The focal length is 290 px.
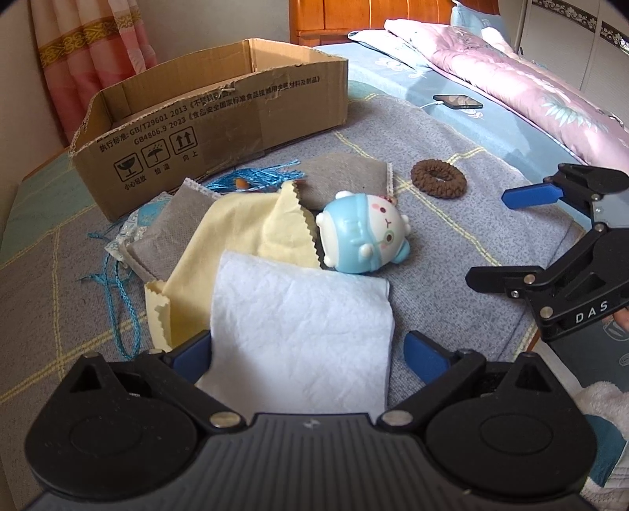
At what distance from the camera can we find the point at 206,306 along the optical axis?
0.496 feet

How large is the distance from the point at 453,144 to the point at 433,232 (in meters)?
0.142

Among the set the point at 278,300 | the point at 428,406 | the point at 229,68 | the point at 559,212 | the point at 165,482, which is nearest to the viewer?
the point at 165,482

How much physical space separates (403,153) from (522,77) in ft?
2.623

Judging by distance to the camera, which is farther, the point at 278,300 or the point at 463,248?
the point at 463,248

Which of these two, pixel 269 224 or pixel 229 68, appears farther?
pixel 229 68

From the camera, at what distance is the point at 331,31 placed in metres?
0.938

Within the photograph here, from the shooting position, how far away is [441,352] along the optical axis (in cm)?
10.4

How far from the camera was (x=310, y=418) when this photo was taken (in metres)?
0.060

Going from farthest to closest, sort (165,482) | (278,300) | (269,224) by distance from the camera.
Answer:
(269,224) → (278,300) → (165,482)

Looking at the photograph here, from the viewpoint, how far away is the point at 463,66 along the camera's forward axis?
27.16 inches

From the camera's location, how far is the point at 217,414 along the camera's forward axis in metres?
0.061

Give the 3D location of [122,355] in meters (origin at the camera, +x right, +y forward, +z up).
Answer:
(-0.112, 0.142, -0.054)

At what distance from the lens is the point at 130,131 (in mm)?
164

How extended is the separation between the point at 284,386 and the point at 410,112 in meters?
0.325

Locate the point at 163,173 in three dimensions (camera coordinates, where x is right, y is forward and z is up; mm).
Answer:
(-118, 206, 73)

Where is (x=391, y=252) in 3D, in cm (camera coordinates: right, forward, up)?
(4.4, 15.7, 0.6)

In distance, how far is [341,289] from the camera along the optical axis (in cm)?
15.2

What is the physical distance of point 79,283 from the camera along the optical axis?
0.570 ft

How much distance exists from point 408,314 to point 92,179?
0.238 m

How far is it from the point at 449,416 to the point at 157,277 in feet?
0.525

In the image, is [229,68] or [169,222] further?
[229,68]

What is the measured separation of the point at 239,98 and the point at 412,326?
20.4 centimetres
